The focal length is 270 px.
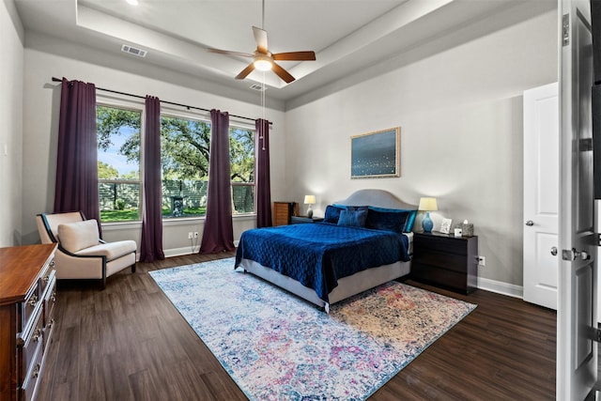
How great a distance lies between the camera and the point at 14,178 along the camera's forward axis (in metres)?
3.31

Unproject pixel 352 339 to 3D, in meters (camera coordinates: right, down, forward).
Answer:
(0.43, 1.15, 2.24)

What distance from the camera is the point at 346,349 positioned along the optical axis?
210 centimetres

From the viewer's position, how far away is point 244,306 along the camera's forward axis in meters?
2.88

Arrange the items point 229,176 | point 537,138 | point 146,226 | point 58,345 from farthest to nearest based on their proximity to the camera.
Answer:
1. point 229,176
2. point 146,226
3. point 537,138
4. point 58,345

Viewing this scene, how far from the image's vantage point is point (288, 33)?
421 cm

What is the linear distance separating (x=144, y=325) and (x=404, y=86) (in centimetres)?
462

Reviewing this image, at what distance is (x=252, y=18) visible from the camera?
385 centimetres

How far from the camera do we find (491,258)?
3355 millimetres

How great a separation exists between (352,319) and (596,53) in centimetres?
241

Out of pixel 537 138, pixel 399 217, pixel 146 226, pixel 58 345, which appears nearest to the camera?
pixel 58 345

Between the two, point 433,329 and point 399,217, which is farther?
point 399,217

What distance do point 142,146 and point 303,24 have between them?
3.38m

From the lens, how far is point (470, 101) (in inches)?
140

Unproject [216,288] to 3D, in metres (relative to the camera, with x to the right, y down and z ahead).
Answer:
(-1.06, 1.11, 3.39)

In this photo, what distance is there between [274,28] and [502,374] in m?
4.73

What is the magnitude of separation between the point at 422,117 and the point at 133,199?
16.3 ft

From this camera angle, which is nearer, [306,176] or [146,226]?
[146,226]

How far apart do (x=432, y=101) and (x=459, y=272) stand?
2414mm

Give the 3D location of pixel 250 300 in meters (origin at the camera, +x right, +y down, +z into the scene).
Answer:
(-0.56, 1.12, 3.02)

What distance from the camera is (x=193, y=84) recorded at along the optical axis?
525 cm

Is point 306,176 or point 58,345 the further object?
point 306,176

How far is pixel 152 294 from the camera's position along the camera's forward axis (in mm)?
3230
